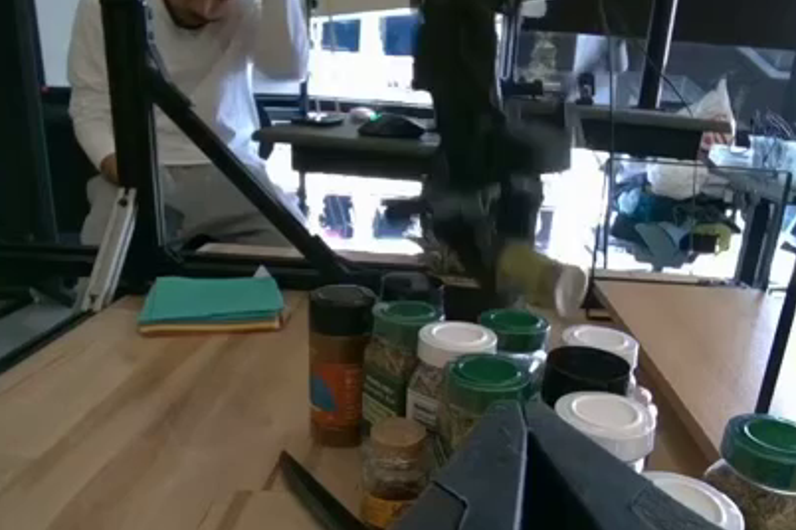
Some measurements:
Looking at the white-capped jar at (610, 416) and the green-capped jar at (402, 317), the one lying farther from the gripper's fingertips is the green-capped jar.
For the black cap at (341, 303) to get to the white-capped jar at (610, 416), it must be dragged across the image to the right.
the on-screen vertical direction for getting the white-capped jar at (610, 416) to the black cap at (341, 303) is up
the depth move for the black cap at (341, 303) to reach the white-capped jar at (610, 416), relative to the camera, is closer
